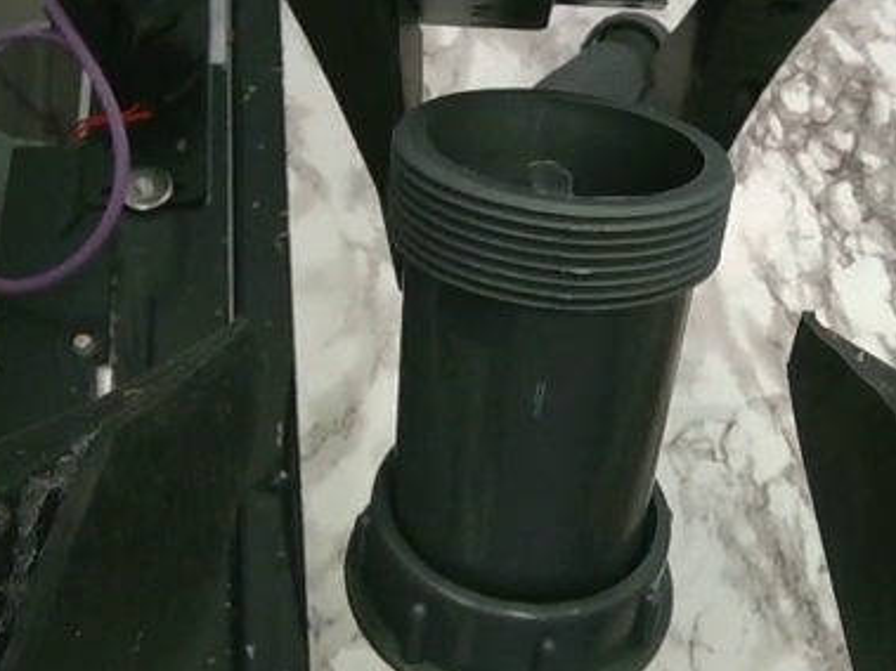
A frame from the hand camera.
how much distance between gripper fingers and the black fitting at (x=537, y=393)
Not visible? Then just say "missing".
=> It's 0.3 in.
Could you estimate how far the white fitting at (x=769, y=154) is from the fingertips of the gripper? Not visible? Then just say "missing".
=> missing
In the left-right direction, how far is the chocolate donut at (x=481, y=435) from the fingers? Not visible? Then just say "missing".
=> missing
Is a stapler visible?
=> No.
